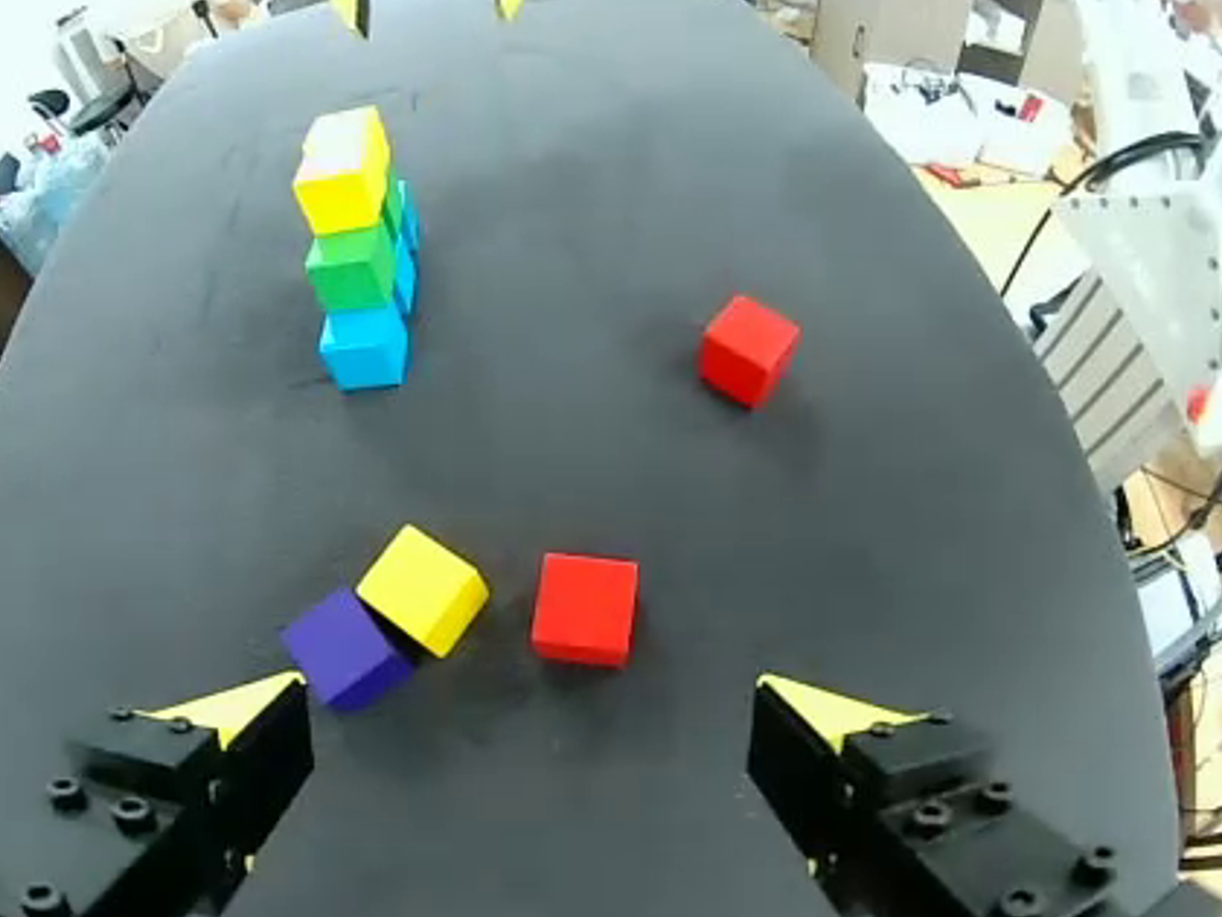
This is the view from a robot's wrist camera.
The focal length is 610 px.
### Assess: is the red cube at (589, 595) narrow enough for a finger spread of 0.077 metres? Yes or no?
yes

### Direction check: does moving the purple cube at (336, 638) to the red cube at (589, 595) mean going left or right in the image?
right

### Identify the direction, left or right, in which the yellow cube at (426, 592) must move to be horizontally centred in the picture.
right

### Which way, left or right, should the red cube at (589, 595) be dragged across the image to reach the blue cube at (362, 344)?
left

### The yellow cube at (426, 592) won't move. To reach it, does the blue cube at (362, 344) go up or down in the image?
down

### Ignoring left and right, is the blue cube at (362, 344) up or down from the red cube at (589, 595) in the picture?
up

